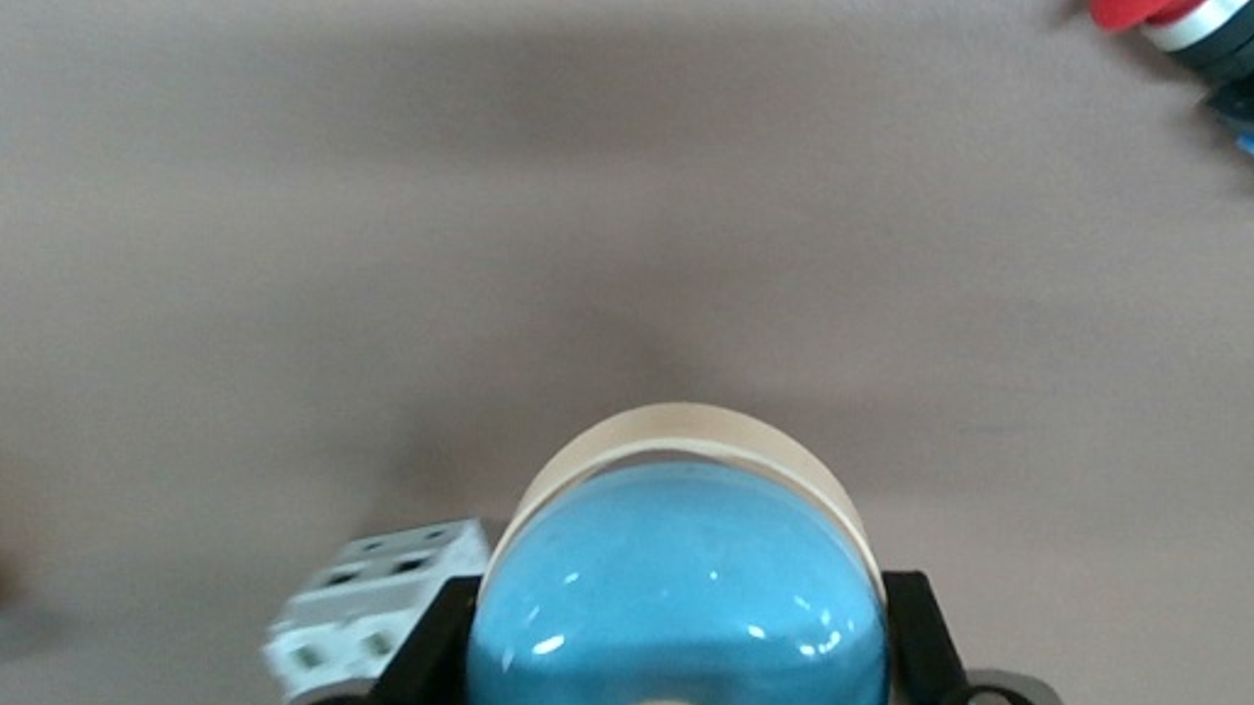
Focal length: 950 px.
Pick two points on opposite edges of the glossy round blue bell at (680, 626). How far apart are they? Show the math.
True size ≈ 5.5 cm
Endpoints: (474, 626), (884, 626)
Apparent size = 884 − 474 = 410 px
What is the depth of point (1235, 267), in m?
0.22
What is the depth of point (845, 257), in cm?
22.1
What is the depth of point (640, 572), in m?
0.12
